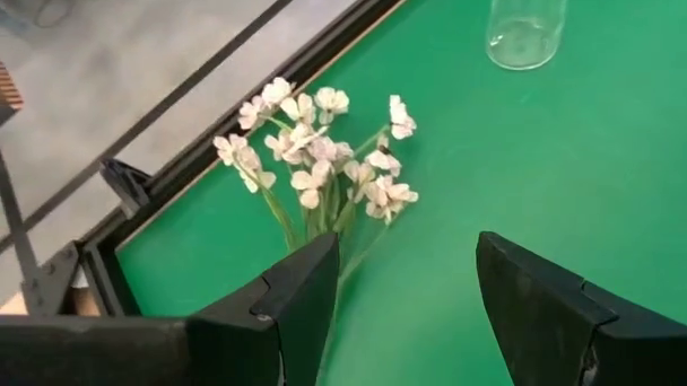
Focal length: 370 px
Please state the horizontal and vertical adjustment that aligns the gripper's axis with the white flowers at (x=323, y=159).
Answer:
Go 4.4cm to the left and 2.6cm down.
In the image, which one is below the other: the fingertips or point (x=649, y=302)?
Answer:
Point (x=649, y=302) appears below the fingertips in the image.
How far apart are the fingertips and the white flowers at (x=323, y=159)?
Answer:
The gap is 19.7cm.
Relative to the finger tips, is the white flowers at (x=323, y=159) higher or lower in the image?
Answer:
The white flowers at (x=323, y=159) is higher in the image.
